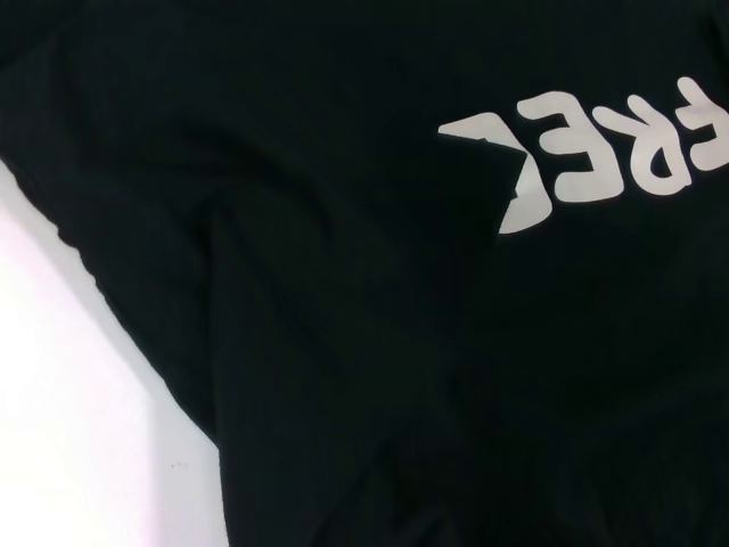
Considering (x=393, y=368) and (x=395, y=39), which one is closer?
(x=393, y=368)

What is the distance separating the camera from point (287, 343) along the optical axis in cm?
21.8

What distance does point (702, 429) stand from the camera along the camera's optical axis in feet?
0.84

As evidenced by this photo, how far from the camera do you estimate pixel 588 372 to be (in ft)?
0.82

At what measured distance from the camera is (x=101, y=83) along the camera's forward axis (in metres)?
0.24

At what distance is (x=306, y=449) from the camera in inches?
8.17

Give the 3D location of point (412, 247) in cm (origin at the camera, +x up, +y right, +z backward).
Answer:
(1.1, 2.0, -25.1)

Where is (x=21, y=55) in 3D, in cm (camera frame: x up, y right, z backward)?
(7.6, -11.4, -23.8)

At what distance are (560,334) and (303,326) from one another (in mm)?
98

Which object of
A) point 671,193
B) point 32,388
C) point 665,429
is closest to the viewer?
point 32,388

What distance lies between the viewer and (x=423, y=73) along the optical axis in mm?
287

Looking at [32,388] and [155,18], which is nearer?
[32,388]

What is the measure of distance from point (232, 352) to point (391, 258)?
0.222ft

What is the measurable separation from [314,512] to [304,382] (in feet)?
0.12

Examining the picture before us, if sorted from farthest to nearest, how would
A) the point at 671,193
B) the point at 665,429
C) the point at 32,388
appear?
1. the point at 671,193
2. the point at 665,429
3. the point at 32,388

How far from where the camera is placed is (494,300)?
253 millimetres

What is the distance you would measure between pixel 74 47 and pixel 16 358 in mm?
112

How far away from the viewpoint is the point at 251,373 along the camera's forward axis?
0.692 ft

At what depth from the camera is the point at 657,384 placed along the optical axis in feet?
0.85

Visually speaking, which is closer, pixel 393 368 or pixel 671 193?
pixel 393 368

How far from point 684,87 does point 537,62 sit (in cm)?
7.5

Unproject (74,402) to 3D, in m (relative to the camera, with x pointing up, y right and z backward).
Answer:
(-0.037, -0.083, -0.206)

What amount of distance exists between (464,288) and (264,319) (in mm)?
76
